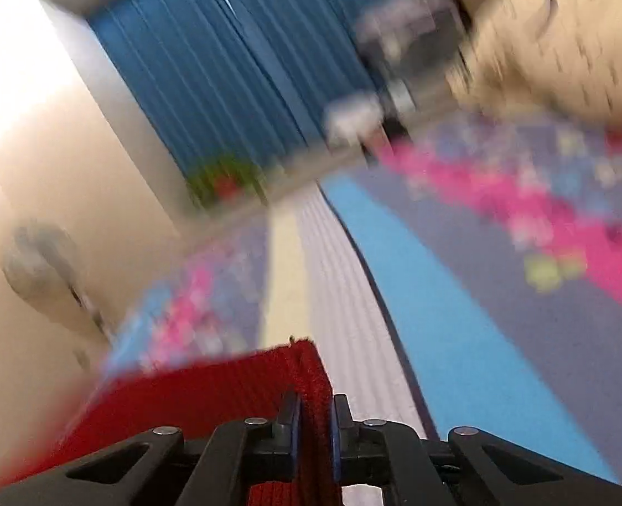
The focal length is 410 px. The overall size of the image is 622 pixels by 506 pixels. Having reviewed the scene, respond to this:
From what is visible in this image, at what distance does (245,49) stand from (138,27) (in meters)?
0.801

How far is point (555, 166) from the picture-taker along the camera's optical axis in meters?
0.704

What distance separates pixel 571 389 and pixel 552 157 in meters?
0.633

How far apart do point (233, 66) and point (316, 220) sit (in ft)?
5.759

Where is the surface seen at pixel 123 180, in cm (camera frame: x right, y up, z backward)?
(-99.0, 40.5, -202.8)

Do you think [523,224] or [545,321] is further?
[523,224]

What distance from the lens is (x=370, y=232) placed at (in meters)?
0.897

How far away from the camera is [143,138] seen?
2.337 m

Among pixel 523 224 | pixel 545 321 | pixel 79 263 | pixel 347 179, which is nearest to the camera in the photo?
pixel 545 321

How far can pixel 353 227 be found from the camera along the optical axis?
99.3cm

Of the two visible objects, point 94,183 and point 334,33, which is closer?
point 94,183

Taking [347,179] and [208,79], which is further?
[208,79]

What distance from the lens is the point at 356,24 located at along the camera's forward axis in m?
2.411

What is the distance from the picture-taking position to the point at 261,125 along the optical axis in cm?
259.0

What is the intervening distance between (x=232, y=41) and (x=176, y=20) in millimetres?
441

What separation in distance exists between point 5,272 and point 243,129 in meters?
1.674

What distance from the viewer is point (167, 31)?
240.8cm

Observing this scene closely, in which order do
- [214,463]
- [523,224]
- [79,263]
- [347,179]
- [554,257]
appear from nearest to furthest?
[214,463] < [554,257] < [523,224] < [347,179] < [79,263]

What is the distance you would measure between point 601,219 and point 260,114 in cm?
236.9

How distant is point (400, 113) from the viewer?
2028 mm

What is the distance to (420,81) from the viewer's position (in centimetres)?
203.0

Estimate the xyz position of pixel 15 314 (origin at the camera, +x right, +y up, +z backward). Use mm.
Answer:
(-1512, -260, -1711)

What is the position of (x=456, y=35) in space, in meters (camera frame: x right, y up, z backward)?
(0.753, 1.178, -1.900)
